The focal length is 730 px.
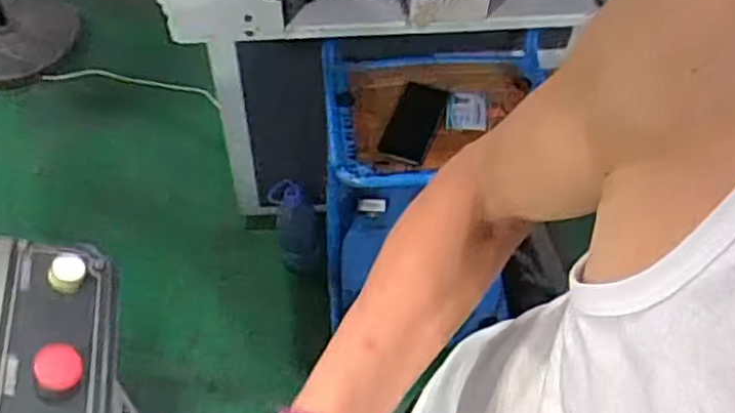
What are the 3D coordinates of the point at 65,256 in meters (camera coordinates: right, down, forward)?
(-0.305, 0.051, 0.733)

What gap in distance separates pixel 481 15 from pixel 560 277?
0.393m

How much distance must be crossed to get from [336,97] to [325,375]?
32.63 inches

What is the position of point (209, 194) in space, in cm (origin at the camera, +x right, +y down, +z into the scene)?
(-40.8, -3.2, 187.8)

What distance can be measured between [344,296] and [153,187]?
25.80 inches

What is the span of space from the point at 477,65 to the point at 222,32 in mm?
469

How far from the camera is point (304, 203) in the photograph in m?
1.643

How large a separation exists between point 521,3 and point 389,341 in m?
0.603

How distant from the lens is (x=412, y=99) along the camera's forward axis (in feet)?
3.862

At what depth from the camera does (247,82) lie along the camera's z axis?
1538 mm

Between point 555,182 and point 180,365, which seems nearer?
point 555,182

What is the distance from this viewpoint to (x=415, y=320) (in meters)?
0.451

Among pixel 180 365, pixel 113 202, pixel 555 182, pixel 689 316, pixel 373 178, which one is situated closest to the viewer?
pixel 689 316

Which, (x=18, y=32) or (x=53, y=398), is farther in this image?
(x=18, y=32)

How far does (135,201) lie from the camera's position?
1902 mm

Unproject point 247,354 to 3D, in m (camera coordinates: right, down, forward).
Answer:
(-0.261, 0.321, 1.582)

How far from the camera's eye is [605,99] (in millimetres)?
304

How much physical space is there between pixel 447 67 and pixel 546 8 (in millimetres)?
310

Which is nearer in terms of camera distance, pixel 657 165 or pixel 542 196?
pixel 657 165

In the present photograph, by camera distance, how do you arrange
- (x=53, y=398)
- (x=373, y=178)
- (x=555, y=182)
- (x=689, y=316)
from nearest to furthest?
(x=689, y=316), (x=555, y=182), (x=53, y=398), (x=373, y=178)

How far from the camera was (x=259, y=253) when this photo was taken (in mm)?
1636

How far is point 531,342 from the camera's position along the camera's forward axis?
0.513 m

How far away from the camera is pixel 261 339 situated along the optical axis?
1.620 m
